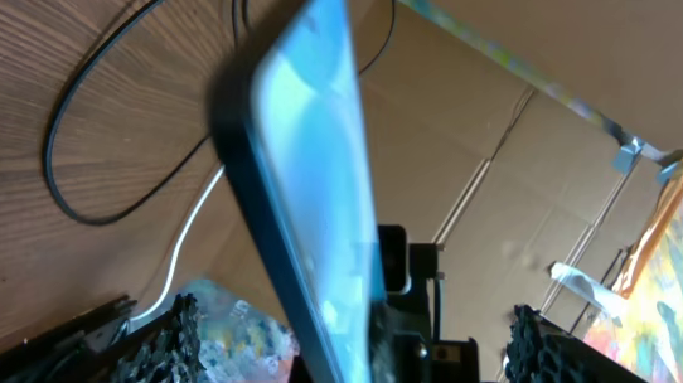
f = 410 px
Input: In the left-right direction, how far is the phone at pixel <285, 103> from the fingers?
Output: Left by 12 millimetres.
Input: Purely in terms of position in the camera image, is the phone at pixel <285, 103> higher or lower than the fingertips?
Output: Higher.
